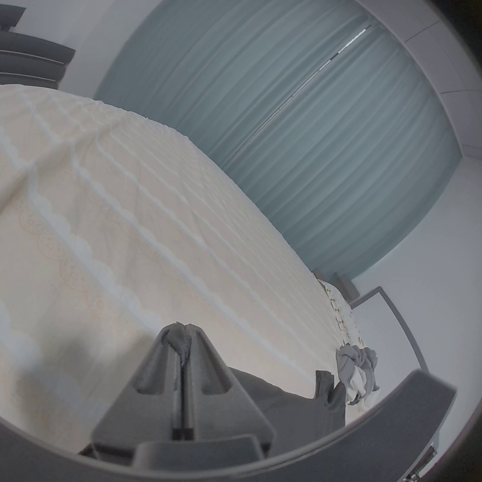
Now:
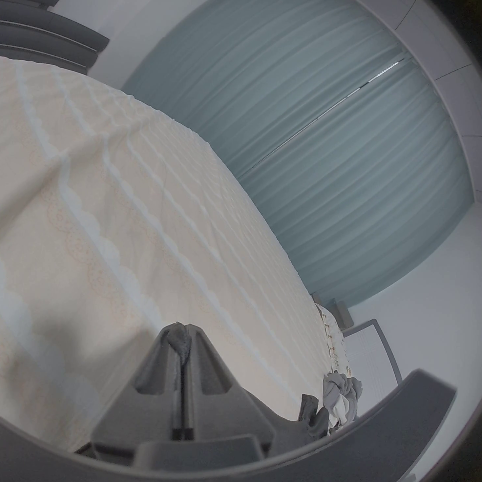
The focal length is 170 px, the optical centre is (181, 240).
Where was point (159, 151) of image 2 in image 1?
[132, 149]
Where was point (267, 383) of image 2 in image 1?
[273, 364]
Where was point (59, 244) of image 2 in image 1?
[31, 246]
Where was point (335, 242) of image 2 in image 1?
[329, 216]
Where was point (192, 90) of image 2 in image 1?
[164, 87]
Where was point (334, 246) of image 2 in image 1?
[328, 220]
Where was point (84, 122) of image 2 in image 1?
[52, 133]
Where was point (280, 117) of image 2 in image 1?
[255, 100]
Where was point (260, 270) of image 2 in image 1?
[252, 252]
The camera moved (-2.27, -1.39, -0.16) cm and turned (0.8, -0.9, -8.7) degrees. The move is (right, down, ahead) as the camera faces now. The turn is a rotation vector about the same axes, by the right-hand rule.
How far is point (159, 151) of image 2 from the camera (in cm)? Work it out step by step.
Same point in image 1: (132, 149)
Lens distortion: too large to triangulate
Estimated depth ≈ 33.1 cm
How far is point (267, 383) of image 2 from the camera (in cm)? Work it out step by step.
Same point in image 1: (273, 364)
Lens distortion: too large to triangulate
Estimated depth ≈ 18.7 cm
